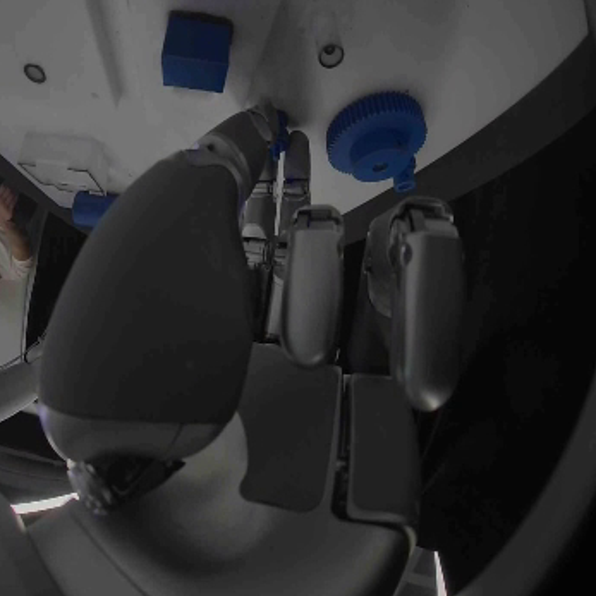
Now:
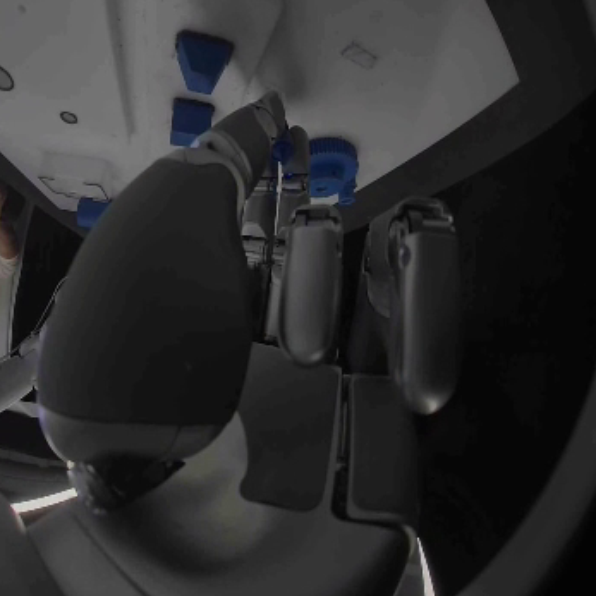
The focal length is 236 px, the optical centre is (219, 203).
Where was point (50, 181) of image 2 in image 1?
[32, 167]
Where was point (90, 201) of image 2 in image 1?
[86, 195]
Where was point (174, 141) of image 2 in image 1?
[169, 79]
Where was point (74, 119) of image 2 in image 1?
[41, 74]
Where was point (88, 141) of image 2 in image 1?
[69, 113]
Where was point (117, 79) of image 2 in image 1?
out of view
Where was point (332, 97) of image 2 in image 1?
[404, 21]
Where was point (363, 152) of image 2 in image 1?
[429, 118]
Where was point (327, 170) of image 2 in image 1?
[390, 140]
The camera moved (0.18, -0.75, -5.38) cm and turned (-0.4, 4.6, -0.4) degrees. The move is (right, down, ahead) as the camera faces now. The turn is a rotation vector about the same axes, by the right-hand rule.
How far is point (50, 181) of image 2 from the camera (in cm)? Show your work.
Match in image 1: (32, 167)
Lens distortion: too large to triangulate
Estimated depth ≈ 19.9 cm
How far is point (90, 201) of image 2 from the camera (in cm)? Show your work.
Match in image 1: (86, 195)
Lens distortion: too large to triangulate
Estimated depth ≈ 28.7 cm
